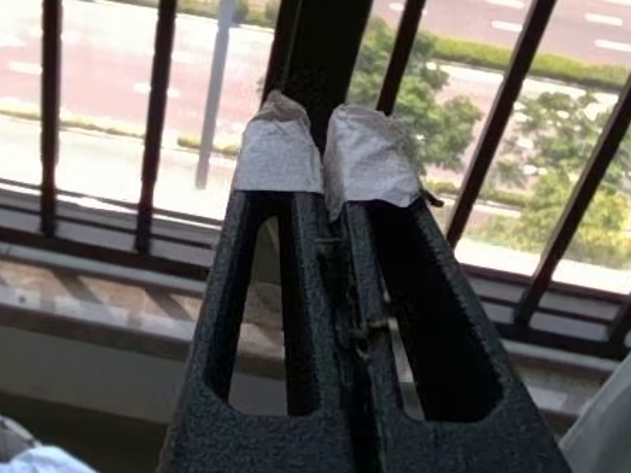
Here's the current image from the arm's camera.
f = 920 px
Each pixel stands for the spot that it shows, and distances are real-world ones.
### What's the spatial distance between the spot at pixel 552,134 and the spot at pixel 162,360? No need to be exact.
~0.55 meters

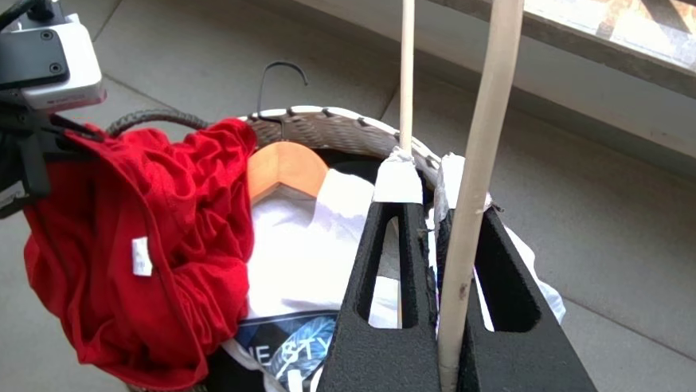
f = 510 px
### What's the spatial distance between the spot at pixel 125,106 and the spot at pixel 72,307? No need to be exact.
~0.63 meters

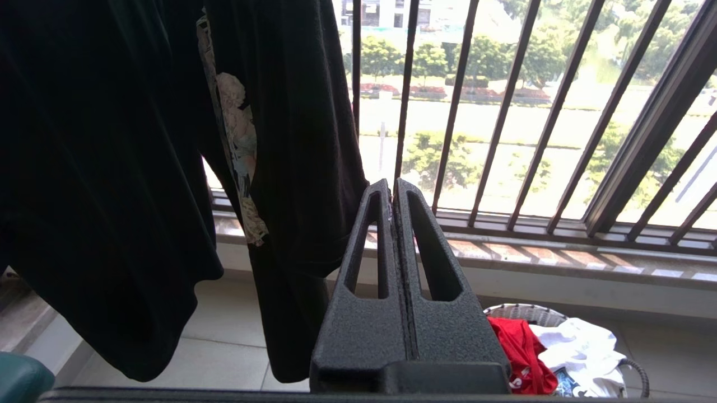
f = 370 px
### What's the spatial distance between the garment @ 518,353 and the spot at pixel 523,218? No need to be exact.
~0.54 meters

